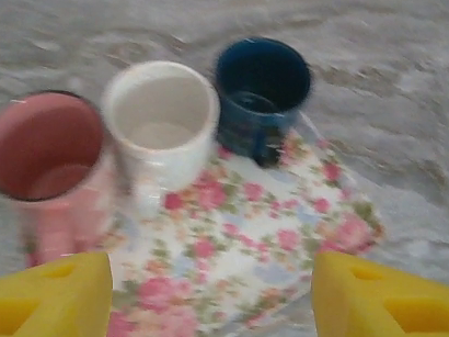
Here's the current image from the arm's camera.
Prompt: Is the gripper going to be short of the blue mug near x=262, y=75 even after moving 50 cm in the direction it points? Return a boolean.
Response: false

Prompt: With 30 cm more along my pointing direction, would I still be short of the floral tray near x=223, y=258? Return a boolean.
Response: false

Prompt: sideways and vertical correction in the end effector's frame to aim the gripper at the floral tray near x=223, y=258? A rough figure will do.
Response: Shift 1 cm to the right and 20 cm down.

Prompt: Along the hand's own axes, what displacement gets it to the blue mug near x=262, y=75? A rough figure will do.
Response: In the end effector's own frame, reaching the blue mug near x=262, y=75 takes a move of 5 cm to the right, 8 cm down and 33 cm forward.

